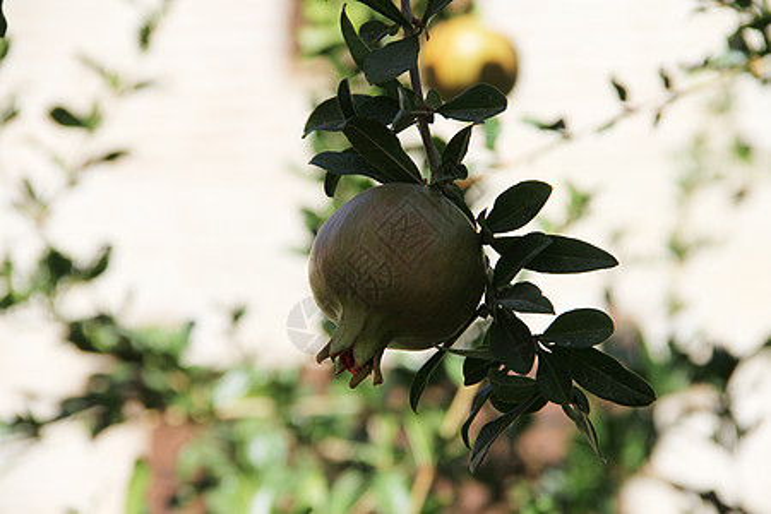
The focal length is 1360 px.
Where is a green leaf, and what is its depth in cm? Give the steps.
Pixel: (607, 377)
Edge pixels: (554, 348), (651, 401)
Apparent size = sqrt((651 - 554)^2 + (401 - 348)^2) = 111 px
Physical size: about 4.9 cm
Distance from the camera = focal length * physical size / apparent size = 1360 * 4.9 / 111 = 60.0 cm
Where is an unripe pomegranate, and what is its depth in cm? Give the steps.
Pixel: (394, 274)
Edge pixels: (336, 369), (444, 196)
Apparent size = sqrt((444 - 336)^2 + (369 - 196)^2) = 204 px
Physical size: about 8.5 cm
Distance from the camera = focal length * physical size / apparent size = 1360 * 8.5 / 204 = 56.7 cm
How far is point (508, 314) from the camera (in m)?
0.59
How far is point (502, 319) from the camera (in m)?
0.59
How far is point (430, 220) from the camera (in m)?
0.57
